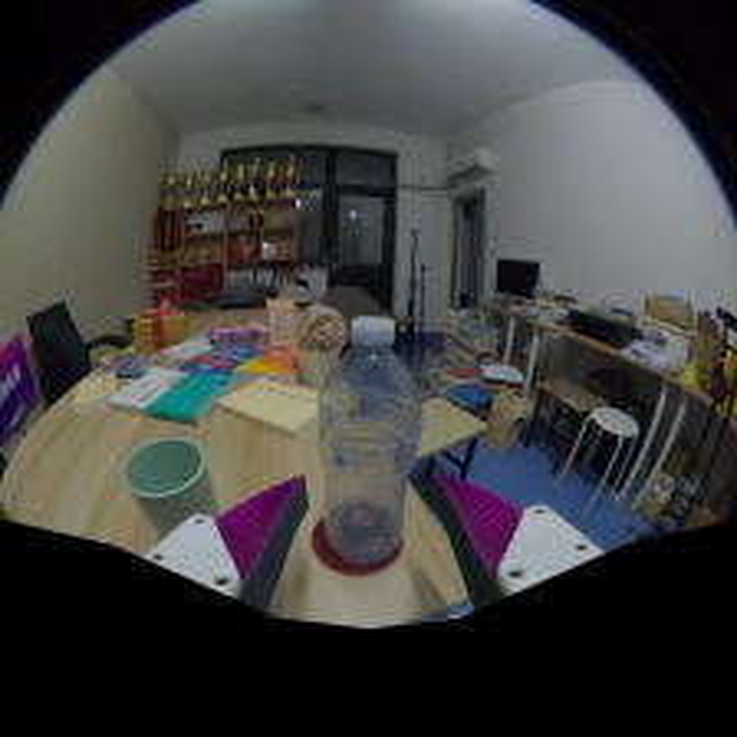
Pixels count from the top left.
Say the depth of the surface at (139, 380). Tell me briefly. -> It's roughly 0.538 metres from the lens.
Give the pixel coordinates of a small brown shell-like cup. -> The camera can't see the small brown shell-like cup from here.
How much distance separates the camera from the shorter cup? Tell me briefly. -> Close to 0.211 metres.
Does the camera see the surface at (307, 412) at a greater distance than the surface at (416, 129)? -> No.
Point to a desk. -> (610, 347)
